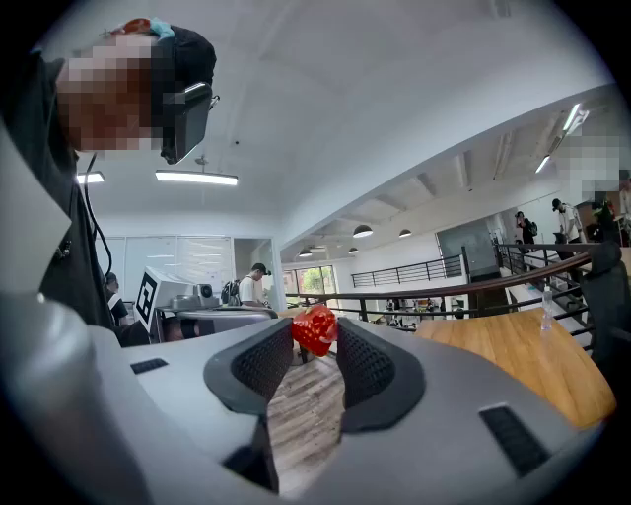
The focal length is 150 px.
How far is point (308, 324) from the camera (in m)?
0.08
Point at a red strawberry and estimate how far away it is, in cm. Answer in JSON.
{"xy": [315, 328], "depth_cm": 7.7}
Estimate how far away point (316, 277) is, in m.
5.31
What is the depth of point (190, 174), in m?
1.16
